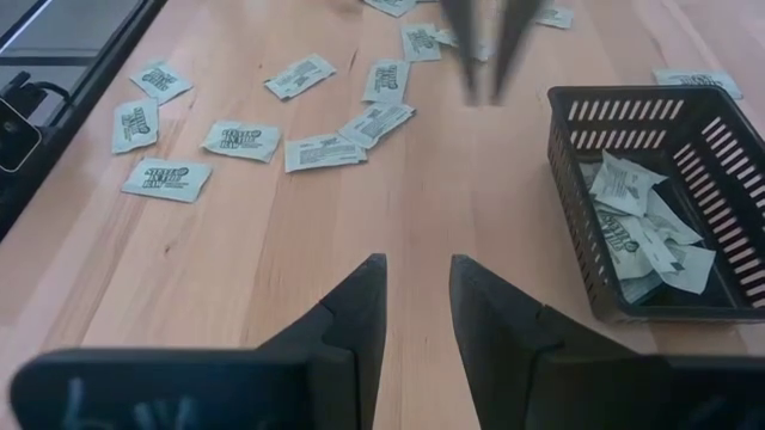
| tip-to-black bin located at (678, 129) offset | 7.9 inches to the right / 0.7 inches up / 7.1 inches forward |
